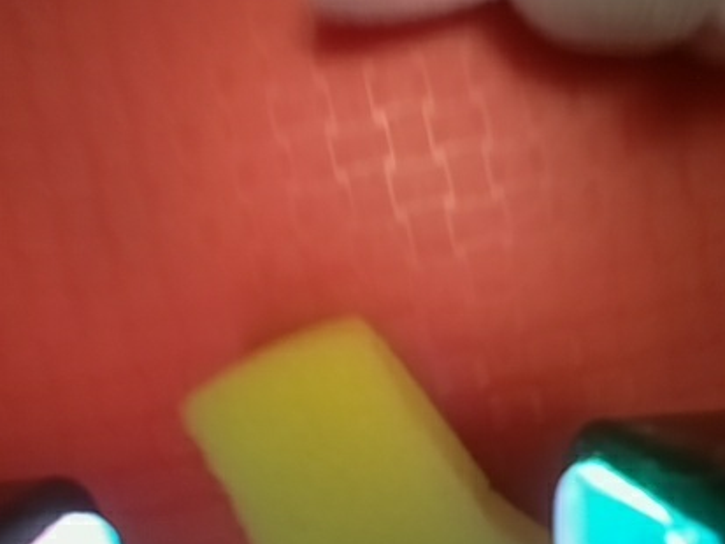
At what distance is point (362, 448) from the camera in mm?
69

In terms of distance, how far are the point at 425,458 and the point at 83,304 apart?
0.209ft

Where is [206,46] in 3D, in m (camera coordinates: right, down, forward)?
(-0.026, -0.038, 0.098)

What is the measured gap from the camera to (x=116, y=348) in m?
0.096

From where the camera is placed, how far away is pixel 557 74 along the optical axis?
0.100 metres

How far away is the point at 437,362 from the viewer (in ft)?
0.321

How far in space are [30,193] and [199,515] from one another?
6.3 centimetres

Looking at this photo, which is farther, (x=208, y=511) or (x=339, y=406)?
(x=208, y=511)

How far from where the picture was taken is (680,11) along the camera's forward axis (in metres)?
0.075

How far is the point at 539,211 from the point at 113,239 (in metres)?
0.072

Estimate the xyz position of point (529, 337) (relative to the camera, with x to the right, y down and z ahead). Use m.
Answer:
(0.028, 0.011, 0.099)

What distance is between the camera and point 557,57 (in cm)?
10.0

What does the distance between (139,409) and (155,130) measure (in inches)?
1.87

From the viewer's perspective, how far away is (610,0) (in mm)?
76

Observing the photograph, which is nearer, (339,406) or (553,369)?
(339,406)

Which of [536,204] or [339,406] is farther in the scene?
[536,204]

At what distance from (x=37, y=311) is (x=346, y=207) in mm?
56

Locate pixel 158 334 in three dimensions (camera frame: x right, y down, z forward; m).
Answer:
(-0.034, 0.010, 0.096)

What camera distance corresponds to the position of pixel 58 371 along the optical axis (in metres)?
0.096

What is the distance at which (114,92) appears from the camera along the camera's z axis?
97mm

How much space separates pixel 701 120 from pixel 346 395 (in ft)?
0.260
